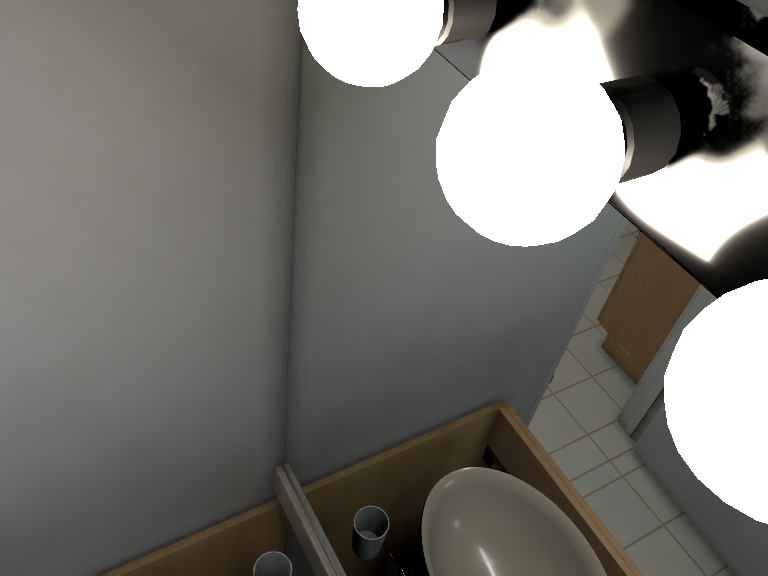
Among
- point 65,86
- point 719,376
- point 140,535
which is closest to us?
point 719,376

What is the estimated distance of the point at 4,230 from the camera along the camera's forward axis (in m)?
0.696

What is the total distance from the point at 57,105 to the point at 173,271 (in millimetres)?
259

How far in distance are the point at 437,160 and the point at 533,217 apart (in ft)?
0.176

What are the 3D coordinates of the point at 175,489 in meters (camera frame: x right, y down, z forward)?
(-0.354, 0.342, 1.183)

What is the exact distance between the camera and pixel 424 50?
381 millimetres

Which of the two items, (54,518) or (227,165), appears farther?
(54,518)

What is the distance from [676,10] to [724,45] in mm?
29

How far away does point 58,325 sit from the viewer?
813mm

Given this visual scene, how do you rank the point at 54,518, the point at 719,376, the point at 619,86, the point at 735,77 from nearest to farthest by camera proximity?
the point at 719,376
the point at 735,77
the point at 619,86
the point at 54,518

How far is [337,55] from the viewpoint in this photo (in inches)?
14.65

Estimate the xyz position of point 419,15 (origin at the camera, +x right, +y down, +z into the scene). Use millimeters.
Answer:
(18, -142, 364)

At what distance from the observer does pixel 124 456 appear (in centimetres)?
104.9

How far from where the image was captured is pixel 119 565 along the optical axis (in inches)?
49.70

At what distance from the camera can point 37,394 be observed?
0.871 m

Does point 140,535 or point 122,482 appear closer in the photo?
point 122,482

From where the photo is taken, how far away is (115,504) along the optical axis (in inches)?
44.22

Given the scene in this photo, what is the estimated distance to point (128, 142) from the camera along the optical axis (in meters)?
0.699

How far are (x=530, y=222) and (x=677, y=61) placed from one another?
0.352 feet

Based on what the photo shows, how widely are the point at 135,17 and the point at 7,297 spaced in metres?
0.338

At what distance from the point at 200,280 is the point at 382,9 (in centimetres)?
58.8

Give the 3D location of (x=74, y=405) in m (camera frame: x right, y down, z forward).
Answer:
(-0.407, 0.155, 0.919)

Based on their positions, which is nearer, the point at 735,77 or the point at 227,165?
the point at 735,77
